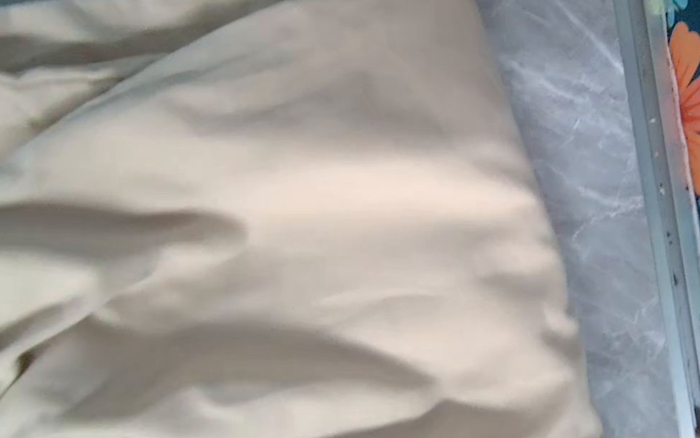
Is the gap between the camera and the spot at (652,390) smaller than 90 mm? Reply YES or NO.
NO.
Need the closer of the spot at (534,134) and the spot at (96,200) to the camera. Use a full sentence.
Depth-wise, of the spot at (534,134) and the spot at (96,200), the nearer is the spot at (96,200).
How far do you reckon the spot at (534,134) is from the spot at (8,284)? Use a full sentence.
The distance separating the spot at (534,134) and the spot at (8,284) is roughly 215 mm.
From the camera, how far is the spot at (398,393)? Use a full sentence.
The camera sees the spot at (398,393) at a depth of 191 mm.
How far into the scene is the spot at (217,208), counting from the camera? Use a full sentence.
The distance between the lens and the spot at (217,208) is 201 mm.
